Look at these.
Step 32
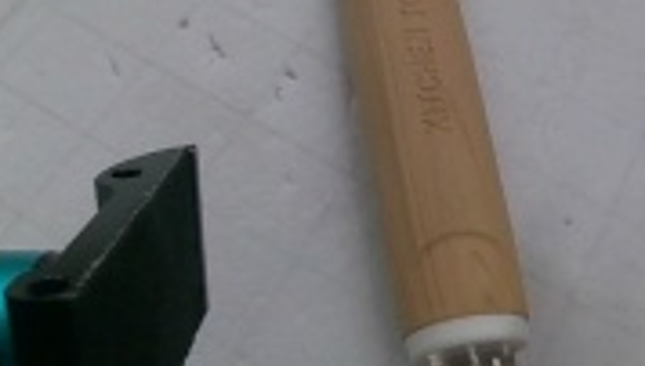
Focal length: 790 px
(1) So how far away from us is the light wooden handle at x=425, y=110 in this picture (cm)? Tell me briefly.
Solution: Around 13.8 cm.
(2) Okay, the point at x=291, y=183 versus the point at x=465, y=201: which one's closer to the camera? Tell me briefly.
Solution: The point at x=465, y=201 is closest.
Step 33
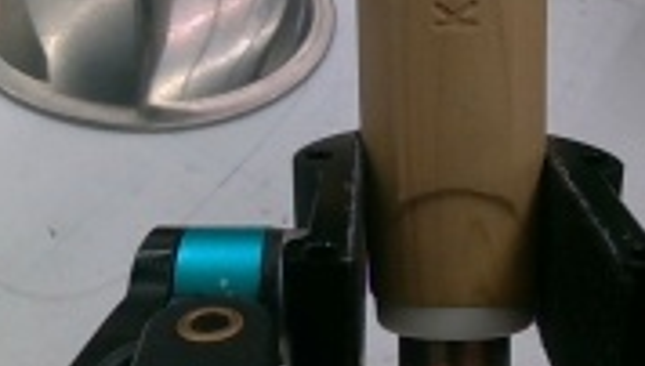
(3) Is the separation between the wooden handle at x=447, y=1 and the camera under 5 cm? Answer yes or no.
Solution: No.
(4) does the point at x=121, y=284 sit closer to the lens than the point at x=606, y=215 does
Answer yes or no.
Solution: No.
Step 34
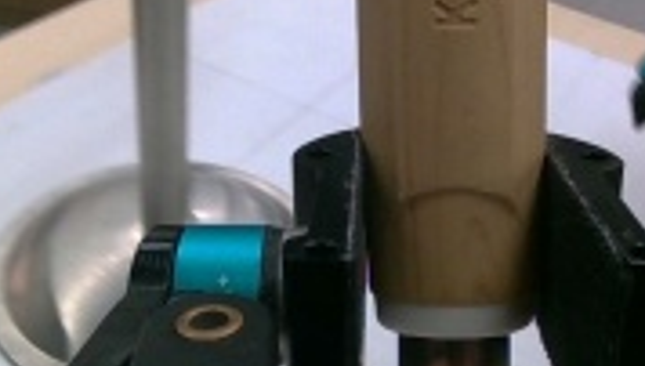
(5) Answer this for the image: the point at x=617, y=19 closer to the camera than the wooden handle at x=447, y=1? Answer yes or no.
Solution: No.
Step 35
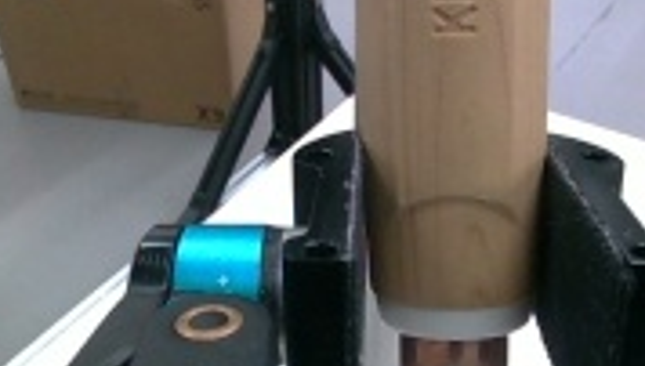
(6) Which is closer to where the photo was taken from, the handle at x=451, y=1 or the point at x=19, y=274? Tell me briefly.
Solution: The handle at x=451, y=1 is closest.
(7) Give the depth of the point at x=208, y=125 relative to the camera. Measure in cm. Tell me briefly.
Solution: 175.7 cm.
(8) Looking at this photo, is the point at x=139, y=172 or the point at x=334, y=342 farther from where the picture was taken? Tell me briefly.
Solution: The point at x=139, y=172 is the more distant one.
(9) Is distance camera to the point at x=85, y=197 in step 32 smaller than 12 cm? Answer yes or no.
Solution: No.
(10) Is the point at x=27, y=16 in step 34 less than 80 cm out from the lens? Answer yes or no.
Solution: No.
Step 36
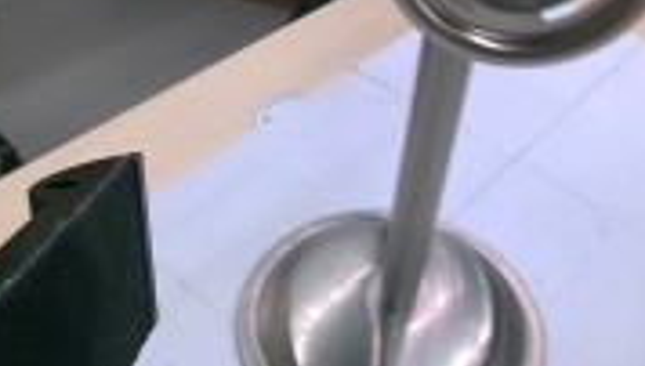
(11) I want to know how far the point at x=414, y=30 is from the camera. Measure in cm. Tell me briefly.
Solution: Somewhere near 57.1 cm.
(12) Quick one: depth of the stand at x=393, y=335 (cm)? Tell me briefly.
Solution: 36.6 cm.
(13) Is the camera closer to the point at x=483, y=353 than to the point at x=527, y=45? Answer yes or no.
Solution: No.
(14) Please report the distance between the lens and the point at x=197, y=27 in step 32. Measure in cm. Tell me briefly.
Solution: Roughly 16.5 cm from the viewpoint.
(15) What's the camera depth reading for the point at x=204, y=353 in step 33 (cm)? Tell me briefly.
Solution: The depth is 6.4 cm.
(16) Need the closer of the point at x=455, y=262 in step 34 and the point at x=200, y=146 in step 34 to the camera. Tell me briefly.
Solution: That would be the point at x=455, y=262 in step 34.
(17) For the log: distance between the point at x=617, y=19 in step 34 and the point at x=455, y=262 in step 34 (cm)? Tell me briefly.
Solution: Roughly 222.9 cm.
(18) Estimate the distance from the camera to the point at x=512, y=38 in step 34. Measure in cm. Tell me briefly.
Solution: That's 8.5 cm.
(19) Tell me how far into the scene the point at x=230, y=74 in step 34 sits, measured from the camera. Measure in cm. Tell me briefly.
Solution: Roughly 48.3 cm from the viewpoint.
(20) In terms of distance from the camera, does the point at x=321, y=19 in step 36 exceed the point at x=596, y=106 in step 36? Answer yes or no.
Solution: Yes.
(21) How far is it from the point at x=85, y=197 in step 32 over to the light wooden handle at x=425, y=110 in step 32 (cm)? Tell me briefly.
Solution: It's about 6.5 cm.
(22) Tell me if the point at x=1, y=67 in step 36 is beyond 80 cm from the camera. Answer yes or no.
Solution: Yes.
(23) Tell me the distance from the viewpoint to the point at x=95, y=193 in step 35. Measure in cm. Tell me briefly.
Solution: It's roughly 159.0 cm from the lens.
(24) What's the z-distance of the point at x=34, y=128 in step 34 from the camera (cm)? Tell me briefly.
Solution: Depth: 42.0 cm.
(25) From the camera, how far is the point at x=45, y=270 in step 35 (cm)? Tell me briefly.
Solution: That's 142.6 cm.
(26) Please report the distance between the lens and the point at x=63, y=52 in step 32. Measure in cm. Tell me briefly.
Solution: The point at x=63, y=52 in step 32 sits about 16.2 cm away.
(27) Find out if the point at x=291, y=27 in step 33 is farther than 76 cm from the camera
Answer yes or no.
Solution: No.
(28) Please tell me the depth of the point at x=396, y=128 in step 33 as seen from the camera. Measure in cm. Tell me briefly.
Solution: I'd estimate 8.5 cm.
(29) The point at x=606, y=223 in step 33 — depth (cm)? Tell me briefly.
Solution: The depth is 7.4 cm.
